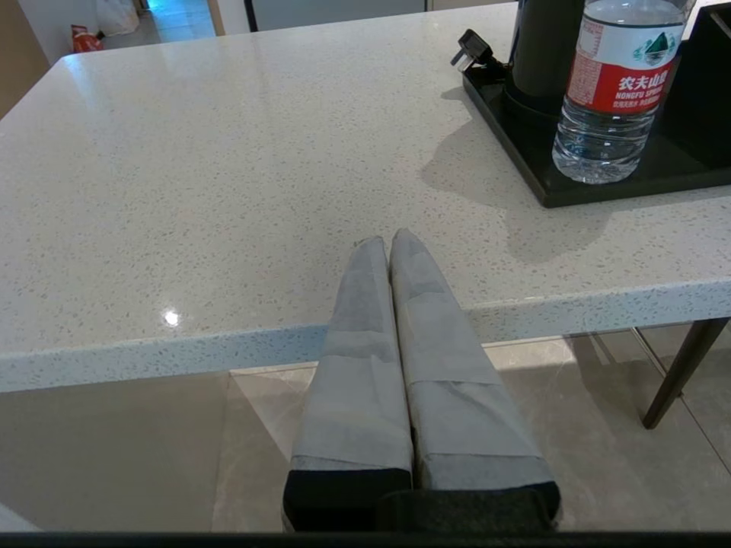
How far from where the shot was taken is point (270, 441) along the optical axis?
1.222 metres

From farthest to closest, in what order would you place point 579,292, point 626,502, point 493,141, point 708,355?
1. point 708,355
2. point 626,502
3. point 493,141
4. point 579,292

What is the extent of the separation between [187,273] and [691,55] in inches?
18.23

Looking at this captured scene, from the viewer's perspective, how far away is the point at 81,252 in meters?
0.396

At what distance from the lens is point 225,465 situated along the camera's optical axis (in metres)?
1.191

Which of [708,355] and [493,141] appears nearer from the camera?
[493,141]

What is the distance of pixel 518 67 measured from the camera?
0.469 meters

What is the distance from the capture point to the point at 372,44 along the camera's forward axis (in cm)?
68.5

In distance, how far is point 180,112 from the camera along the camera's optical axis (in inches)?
22.64

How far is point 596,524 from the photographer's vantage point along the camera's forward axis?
1.039 m

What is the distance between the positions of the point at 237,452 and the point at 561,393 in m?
0.826

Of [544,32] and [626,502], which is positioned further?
[626,502]

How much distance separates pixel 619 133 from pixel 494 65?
0.217 m

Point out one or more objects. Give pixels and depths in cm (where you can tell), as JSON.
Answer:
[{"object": "plug", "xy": [474, 49], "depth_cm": 53.0}, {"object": "black kettle tray", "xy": [666, 175], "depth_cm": 41.0}, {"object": "pale speckled counter", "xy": [196, 174], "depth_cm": 46.9}, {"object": "clear water bottle", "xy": [615, 90]}]

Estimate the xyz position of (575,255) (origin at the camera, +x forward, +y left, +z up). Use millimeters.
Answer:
(354, -147, 13)

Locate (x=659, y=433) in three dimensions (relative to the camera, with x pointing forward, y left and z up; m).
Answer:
(1.179, -0.685, -0.373)

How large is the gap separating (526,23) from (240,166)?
28.8 centimetres

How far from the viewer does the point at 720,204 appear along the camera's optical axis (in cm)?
38.7
